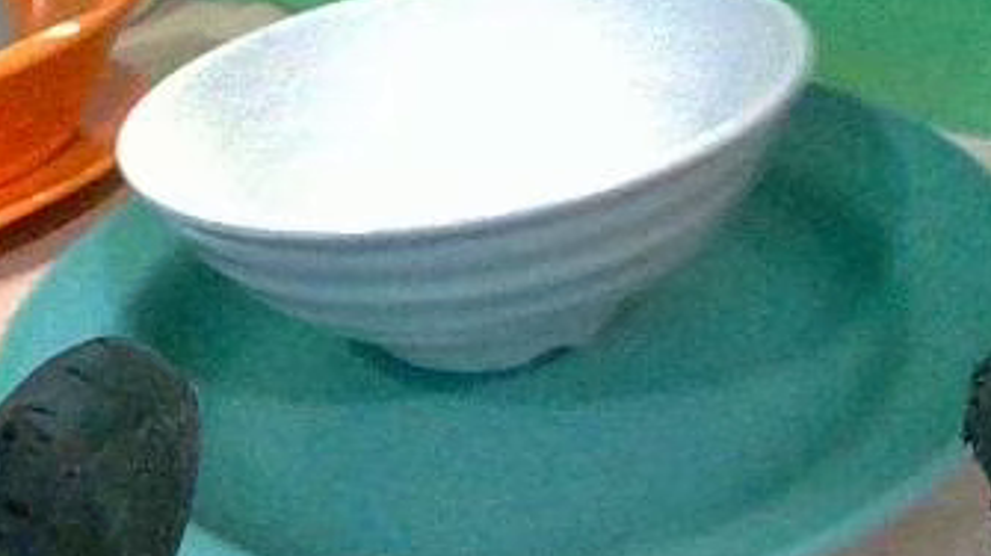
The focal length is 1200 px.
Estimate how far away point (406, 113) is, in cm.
32.6
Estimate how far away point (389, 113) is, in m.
0.326
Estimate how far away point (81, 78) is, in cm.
38.9
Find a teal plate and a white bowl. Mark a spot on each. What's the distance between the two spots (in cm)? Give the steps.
Teal plate: at (741, 400), depth: about 23.8 cm
White bowl: at (462, 146), depth: about 32.5 cm
Difference across the image: about 8.5 cm
Depth difference = 32.5 - 23.8 = 8.7 cm
Distance = sqrt(difference across the image^2 + depth difference^2) = sqrt(8.5^2 + 8.7^2) = 12.2 cm
